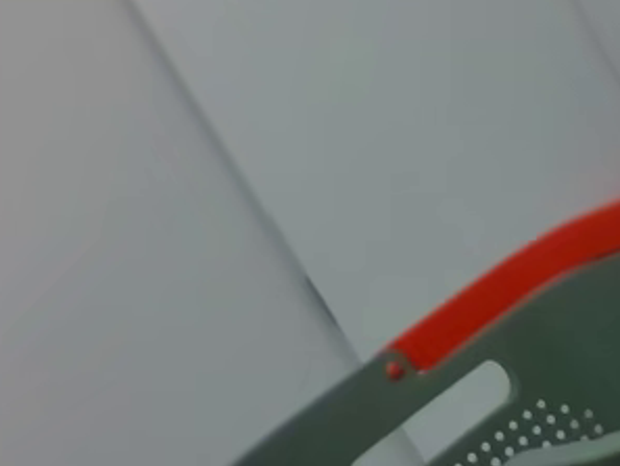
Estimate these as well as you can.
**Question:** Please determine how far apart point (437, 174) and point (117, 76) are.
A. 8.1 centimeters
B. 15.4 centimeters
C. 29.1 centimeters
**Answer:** C. 29.1 centimeters

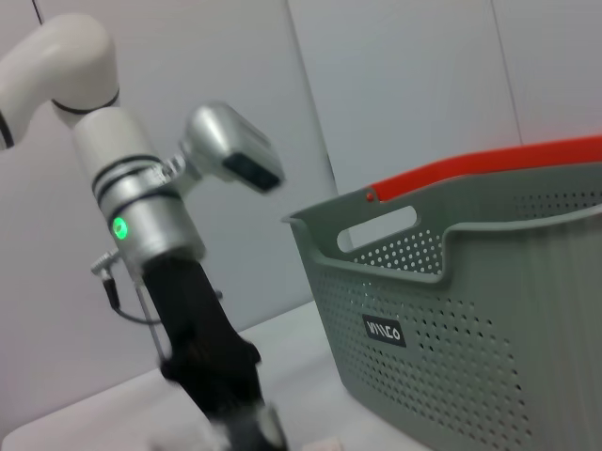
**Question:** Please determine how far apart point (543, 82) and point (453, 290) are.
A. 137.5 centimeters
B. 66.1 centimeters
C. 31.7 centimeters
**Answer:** C. 31.7 centimeters

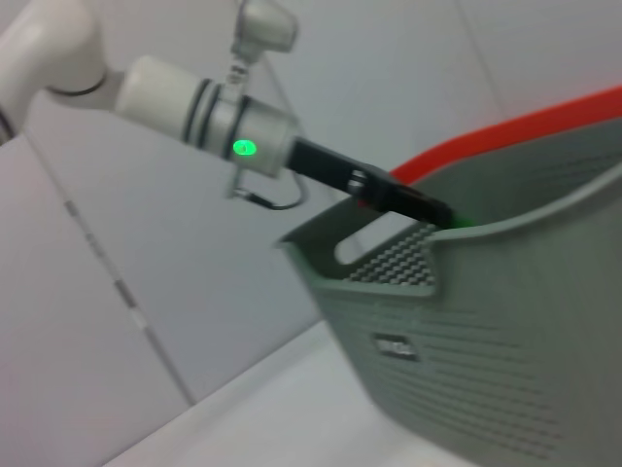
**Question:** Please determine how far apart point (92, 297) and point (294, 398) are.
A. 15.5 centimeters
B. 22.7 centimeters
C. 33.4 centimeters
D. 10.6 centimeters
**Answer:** C. 33.4 centimeters

